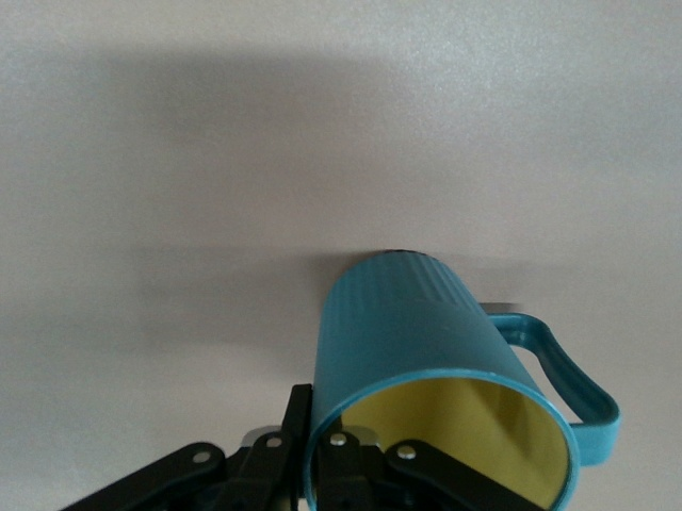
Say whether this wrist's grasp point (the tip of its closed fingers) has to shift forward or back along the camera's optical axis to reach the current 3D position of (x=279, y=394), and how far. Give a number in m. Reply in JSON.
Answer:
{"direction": "forward", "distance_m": 0.064}

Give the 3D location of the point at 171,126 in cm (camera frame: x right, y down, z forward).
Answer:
(-7.2, -5.5, 17.1)

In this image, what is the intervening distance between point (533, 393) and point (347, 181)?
10.9 cm

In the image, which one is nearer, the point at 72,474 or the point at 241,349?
the point at 241,349

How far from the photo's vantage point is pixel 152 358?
21.8 centimetres

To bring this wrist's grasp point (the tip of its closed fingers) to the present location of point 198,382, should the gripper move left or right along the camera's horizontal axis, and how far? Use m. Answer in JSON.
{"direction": "left", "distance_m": 0.068}

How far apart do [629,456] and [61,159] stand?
0.34m

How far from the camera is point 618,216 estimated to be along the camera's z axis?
18.7 centimetres

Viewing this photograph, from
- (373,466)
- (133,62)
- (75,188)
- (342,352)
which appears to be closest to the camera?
(373,466)

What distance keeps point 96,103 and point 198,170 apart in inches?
1.86

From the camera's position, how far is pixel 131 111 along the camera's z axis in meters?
0.17

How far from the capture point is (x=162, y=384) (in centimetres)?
22.5

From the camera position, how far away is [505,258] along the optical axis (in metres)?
0.20

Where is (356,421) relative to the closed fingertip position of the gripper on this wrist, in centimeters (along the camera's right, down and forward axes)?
(1.6, 1.3, 1.8)

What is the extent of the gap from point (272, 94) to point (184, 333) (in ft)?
0.42

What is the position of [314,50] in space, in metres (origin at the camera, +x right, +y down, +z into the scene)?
(-0.011, -0.080, 0.159)

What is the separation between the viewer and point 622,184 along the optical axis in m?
0.18

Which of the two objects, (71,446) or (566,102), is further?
(71,446)

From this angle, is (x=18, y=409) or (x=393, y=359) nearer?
(x=393, y=359)

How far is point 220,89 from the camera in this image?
6.50 inches

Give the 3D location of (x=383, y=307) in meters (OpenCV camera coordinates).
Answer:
(0.014, 0.018, 0.151)

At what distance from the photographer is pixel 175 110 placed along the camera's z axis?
168 millimetres

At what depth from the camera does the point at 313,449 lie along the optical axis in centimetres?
11.9

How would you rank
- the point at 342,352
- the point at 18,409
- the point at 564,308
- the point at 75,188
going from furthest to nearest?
the point at 18,409 > the point at 564,308 > the point at 75,188 > the point at 342,352

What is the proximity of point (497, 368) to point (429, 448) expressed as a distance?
31 millimetres

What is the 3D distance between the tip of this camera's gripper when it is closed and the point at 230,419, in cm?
9.6

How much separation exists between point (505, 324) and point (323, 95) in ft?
0.44
